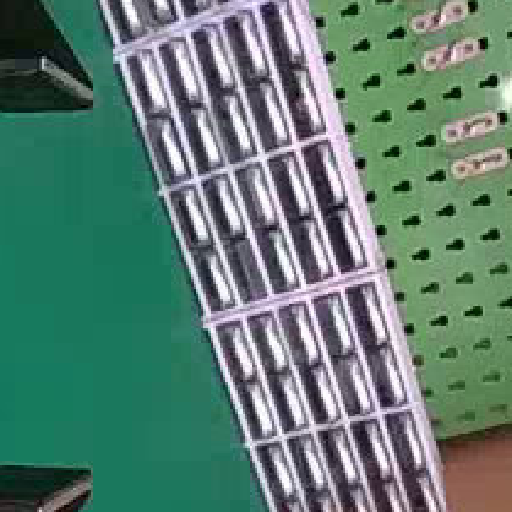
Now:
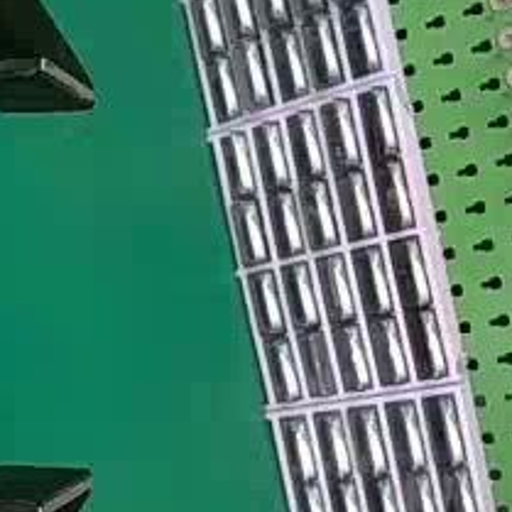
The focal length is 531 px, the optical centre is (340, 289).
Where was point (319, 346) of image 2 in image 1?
[247, 253]
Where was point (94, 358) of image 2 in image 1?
[31, 263]
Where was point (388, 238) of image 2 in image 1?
[301, 145]
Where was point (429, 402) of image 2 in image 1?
[353, 292]
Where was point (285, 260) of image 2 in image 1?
[205, 175]
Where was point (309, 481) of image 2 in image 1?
[250, 379]
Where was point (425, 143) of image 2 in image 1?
[329, 57]
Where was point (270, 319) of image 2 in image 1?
[197, 234]
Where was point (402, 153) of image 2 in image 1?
[308, 61]
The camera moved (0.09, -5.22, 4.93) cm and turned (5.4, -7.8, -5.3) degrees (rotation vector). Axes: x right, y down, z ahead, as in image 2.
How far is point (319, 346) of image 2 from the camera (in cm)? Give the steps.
In image 1: (247, 253)
Lens distortion: small
Corrected for the turn = (247, 253) rotated by (-5.4, 7.8, 5.3) degrees = (322, 298)
Disparity in y = 298 - 346 = -48 px
Pixels from centre = 298 - 289 = 9 px
Depth = (focal length * move down - pixels from centre * move ahead) / disparity = (531 * (-5.22) - 9 * 4.93) / (-48) = (-2771.82 - 44.37) / (-48) = -2816.19 / (-48) = 58.7 cm
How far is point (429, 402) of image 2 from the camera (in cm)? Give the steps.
In image 1: (353, 292)
Lens distortion: small
Corrected for the turn = (353, 292) rotated by (-5.4, 7.8, 5.3) degrees = (424, 347)
Disparity in y = 347 - 402 = -55 px
Pixels from centre = 347 - 289 = 58 px
Depth = (focal length * move down - pixels from centre * move ahead) / disparity = (531 * (-5.22) - 58 * 4.93) / (-55) = (-2771.82 - 285.94) / (-55) = -3057.76 / (-55) = 55.6 cm
